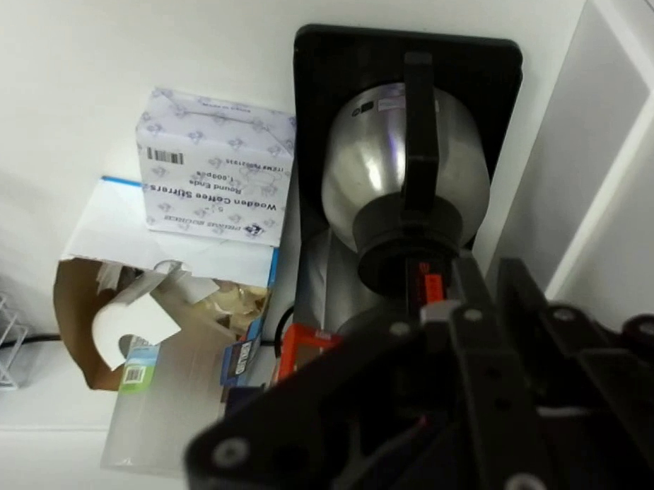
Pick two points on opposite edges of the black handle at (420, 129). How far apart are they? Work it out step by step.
Physical size ≈ 14.4 cm
Edges: (418, 222), (422, 52)
Size in the image = sqrt((422 - 418)^2 + (222 - 52)^2) = 170 px
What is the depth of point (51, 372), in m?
0.818
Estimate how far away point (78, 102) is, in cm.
53.2
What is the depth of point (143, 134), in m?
0.479
